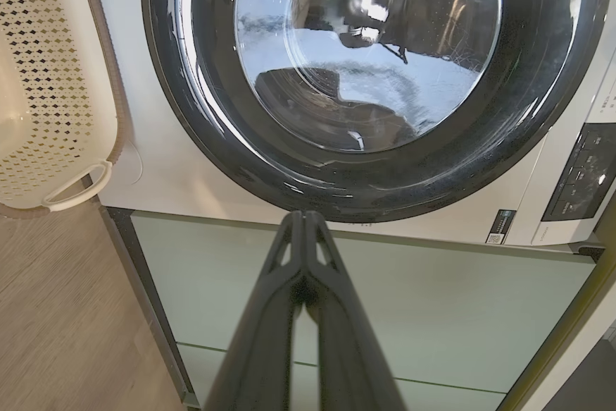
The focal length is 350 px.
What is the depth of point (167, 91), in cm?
42.8
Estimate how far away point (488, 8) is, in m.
0.362
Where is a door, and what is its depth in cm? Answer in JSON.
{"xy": [376, 196], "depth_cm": 45.9}
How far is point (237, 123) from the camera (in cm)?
43.9
